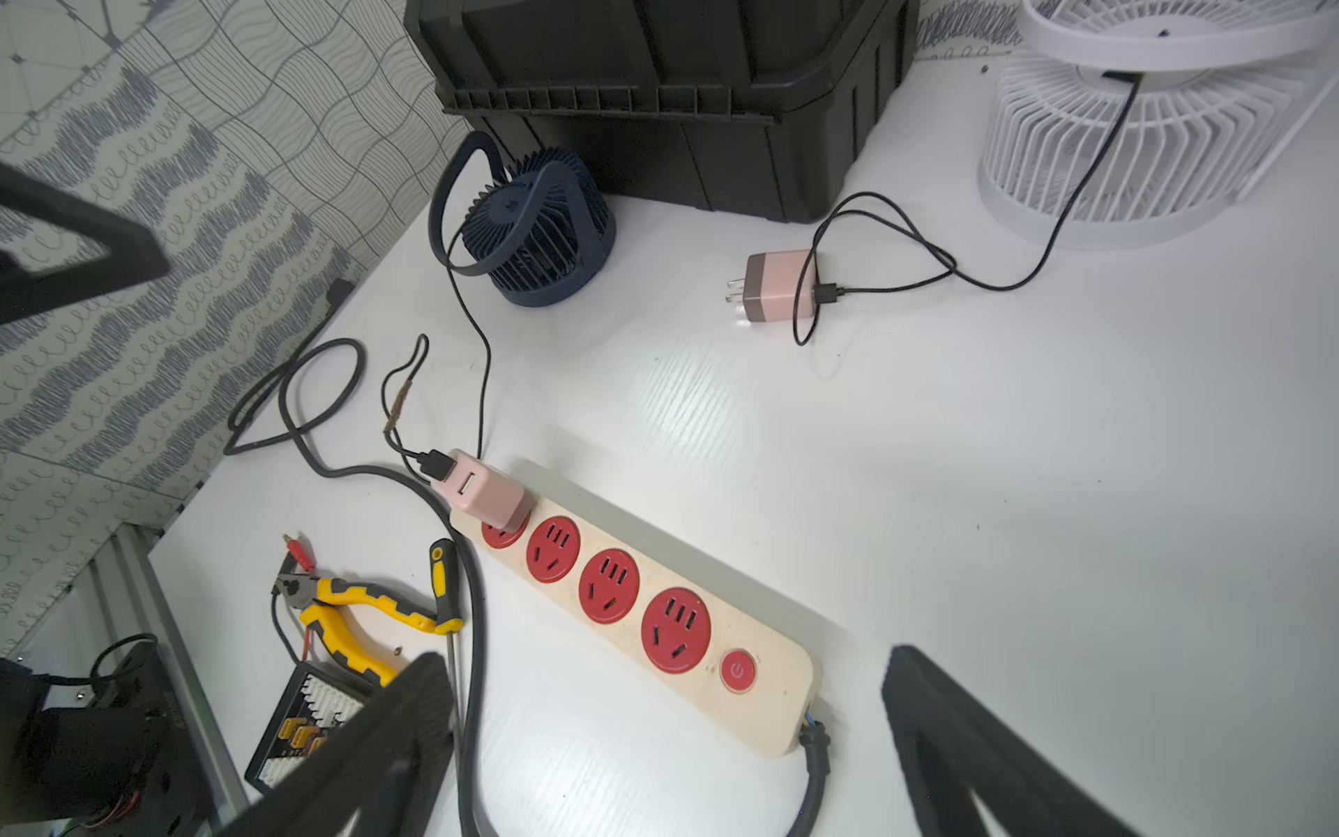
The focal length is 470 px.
Q1. I need the length of the pink plug adapter seen at (476, 489).
A1. 0.052m

Q2. The power strip or the pink plug adapter seen at (476, 489), farther from camera?
A2. The pink plug adapter

Q3. In the real world, how long is the power strip?
A3. 0.186m

